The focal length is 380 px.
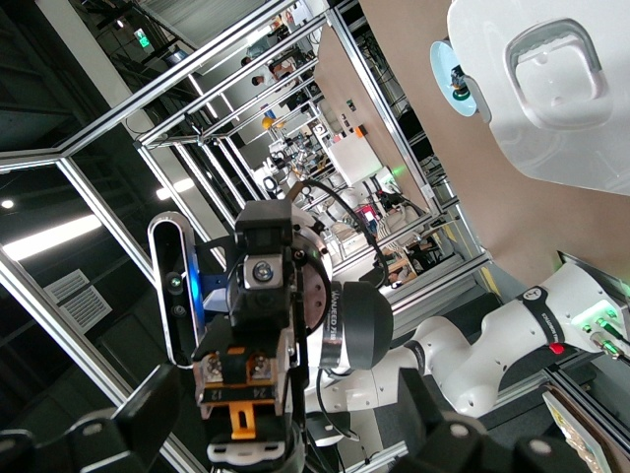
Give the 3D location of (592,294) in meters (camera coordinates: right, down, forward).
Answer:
(0.550, 0.112, 0.755)

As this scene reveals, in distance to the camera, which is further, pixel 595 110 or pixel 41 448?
pixel 595 110

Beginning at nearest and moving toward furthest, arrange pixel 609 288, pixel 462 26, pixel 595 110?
pixel 595 110, pixel 462 26, pixel 609 288

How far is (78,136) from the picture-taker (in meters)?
1.303

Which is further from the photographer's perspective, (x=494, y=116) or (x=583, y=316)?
(x=583, y=316)

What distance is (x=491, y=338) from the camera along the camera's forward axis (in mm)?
799

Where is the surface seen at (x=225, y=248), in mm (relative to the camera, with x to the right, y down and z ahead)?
(-54, 6, 223)

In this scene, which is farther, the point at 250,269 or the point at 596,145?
the point at 596,145

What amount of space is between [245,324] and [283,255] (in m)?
0.036

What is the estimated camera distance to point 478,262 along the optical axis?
4.905ft

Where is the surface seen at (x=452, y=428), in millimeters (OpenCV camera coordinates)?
(38, 53, 106)

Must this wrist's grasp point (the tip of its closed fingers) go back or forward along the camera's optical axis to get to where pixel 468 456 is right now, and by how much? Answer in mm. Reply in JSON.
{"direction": "back", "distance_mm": 68}

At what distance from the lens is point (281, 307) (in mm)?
158

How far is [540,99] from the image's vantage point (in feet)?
1.180

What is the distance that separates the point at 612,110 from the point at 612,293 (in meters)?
0.611

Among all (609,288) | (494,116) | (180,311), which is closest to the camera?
(180,311)

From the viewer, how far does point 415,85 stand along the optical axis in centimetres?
118.5

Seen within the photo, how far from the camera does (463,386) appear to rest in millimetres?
740

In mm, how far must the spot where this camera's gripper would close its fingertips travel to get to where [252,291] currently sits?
41

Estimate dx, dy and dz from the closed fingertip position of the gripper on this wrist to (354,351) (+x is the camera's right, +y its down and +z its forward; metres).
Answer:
(0.054, 0.071, 0.276)

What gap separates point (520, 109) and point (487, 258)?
3.876 ft

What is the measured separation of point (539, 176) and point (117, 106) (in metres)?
1.338

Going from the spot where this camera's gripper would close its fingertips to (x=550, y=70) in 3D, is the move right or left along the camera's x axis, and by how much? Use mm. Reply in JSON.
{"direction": "right", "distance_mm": 211}

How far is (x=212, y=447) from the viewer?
144 mm

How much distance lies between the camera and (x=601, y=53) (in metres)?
0.269

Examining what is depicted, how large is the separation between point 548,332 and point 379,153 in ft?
6.708

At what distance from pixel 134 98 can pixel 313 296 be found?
1323 mm
